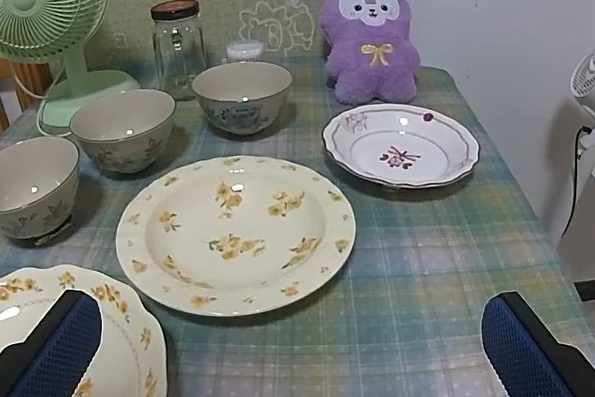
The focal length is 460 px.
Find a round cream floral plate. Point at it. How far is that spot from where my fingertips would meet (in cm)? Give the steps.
Where the fingertips would meet: pixel (295, 290), depth ~ 12.9 cm
Round cream floral plate: pixel (235, 235), depth ~ 41.8 cm
Forward = object depth - fingertip depth = 41.8 - 12.9 = 28.9 cm
Right of the fingertips ~ -5.3 cm
Down from the fingertips ~ 2.9 cm
Total distance = sqrt(forward**2 + right**2 + down**2) = sqrt(28.9**2 + (-5.3)**2 + 2.9**2) = 29.5 cm
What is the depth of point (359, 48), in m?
0.627
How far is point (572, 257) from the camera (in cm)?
106.7
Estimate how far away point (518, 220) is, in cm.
42.8
